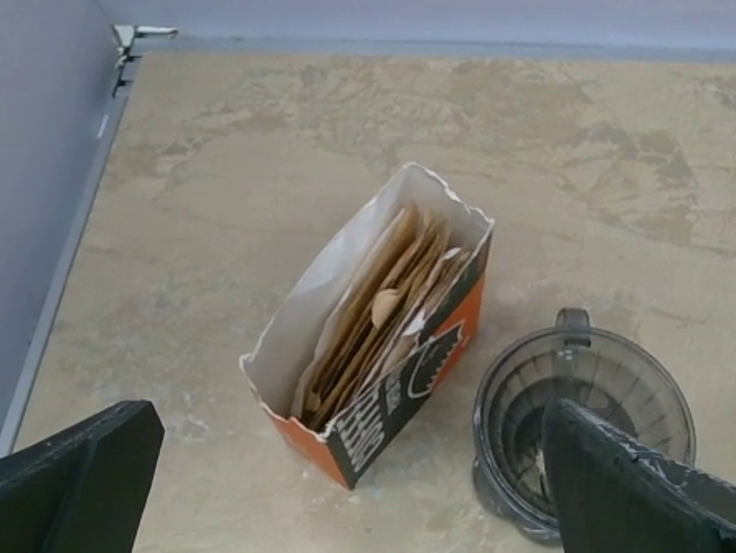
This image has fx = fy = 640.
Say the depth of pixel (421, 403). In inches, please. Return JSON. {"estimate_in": 15.5}
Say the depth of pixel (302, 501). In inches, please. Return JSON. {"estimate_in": 14.8}
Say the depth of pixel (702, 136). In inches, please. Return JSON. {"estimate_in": 19.3}
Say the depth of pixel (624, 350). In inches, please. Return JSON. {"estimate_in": 12.8}
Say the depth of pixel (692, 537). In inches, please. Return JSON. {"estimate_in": 3.0}
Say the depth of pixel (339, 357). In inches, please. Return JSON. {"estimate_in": 13.1}
